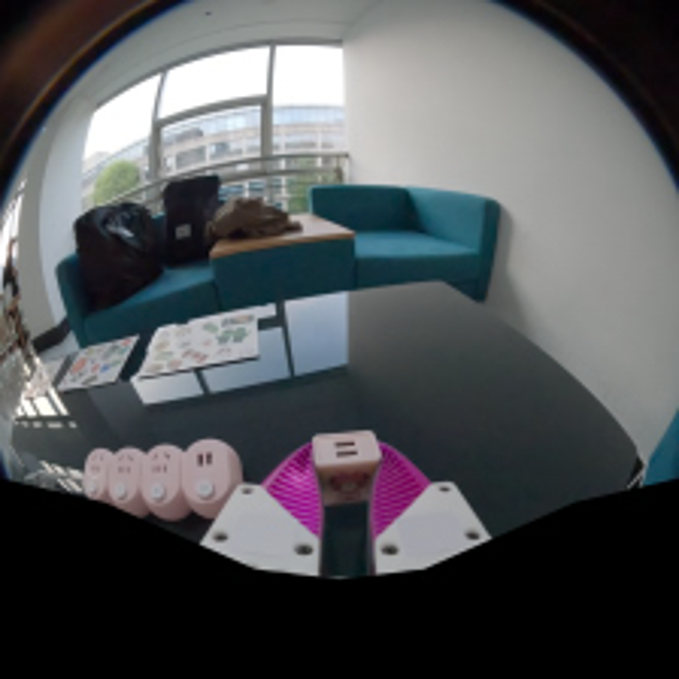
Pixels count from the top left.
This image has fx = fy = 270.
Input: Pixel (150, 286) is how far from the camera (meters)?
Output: Approximately 0.804 m.
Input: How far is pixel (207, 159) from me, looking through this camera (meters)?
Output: Approximately 2.047 m.
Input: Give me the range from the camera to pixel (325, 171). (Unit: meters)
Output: Approximately 2.401 m.
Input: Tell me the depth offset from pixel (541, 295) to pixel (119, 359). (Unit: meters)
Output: Approximately -0.444 m.
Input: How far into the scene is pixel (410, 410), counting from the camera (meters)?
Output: Approximately 0.276 m.
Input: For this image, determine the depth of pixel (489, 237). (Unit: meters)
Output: Approximately 0.959 m.
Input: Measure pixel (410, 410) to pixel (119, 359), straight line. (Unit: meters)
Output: Approximately 0.495 m.
